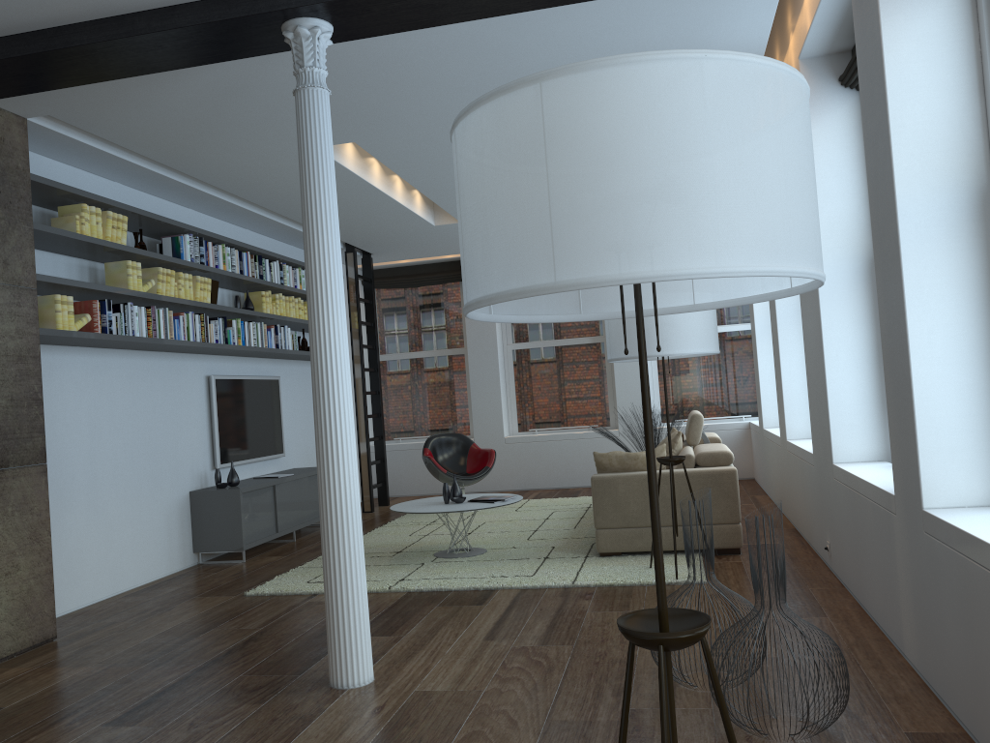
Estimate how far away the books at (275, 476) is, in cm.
798.8
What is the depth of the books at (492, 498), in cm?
653.3
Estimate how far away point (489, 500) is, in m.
6.510
